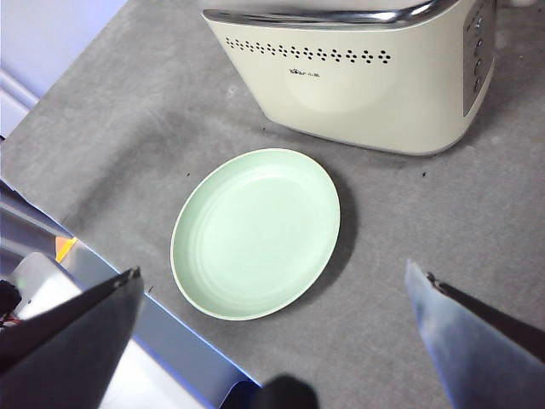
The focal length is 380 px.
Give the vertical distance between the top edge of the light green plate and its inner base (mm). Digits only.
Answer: 19
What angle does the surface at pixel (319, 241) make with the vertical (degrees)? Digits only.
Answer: 65
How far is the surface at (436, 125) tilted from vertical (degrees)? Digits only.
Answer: 0
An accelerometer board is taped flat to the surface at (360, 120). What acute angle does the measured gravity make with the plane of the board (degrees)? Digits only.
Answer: 1
